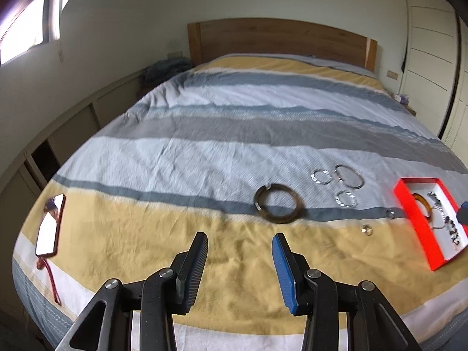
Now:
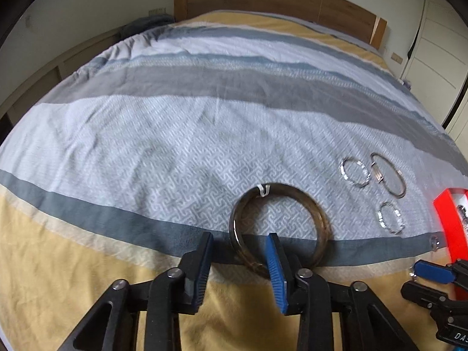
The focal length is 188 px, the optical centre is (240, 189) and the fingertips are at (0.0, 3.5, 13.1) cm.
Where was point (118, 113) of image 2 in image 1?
[182, 151]
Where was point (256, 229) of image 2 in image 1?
[265, 203]
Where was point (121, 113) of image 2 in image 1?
[184, 150]
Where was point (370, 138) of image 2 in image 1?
[339, 156]
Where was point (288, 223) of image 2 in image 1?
[281, 200]
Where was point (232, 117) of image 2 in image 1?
[251, 153]
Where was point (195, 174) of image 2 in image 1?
[235, 182]
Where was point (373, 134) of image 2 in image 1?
[342, 153]
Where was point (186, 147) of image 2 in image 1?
[229, 170]
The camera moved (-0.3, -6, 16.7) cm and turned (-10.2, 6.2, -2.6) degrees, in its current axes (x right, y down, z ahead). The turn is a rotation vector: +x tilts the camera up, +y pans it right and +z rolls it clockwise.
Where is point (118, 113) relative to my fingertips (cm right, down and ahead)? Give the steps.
Same point in image 1: (182, 151)
Lens distortion: too large to triangulate
Depth ≈ 19.5 cm
Right of the camera ≈ -16.2 cm
Down from the camera ≈ -10.1 cm
Offset = (right, down, depth) - fingertips = (-16.2, -10.1, 19.5) - (0.0, 3.5, 13.1) = (-16.2, -13.6, 6.4) cm
Between the fingers? no
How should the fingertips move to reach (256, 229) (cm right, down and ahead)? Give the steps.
Same point in image 1: (265, 203)
Lens distortion: small
With the camera's turn undone = (265, 203) rotated by (10.2, -6.2, 2.6) degrees = (245, 170)
Disparity in y = 170 - 229 = -59 px
Pixels from centre = 170 - 189 = -19 px
Depth = (focal length × move down - pixels from centre × move ahead) / disparity = (188 × (-6) - (-19) × 16.7) / (-59) = (-1128 - (-317.3)) / (-59) = -810.7 / (-59) = 13.7 cm
Right of the camera = (x - centre x) × depth / focal length = (256 - 240) × 13.7 / 188 = 1.2 cm
Down from the camera = (y - centre y) × depth / focal length = (229 - 189) × 13.7 / 188 = 2.9 cm
Offset = (right, down, depth) - fingertips = (1.2, 2.9, 13.7) - (0.0, 3.5, 13.1) = (1.2, -0.6, 0.6) cm
Between the fingers? maybe
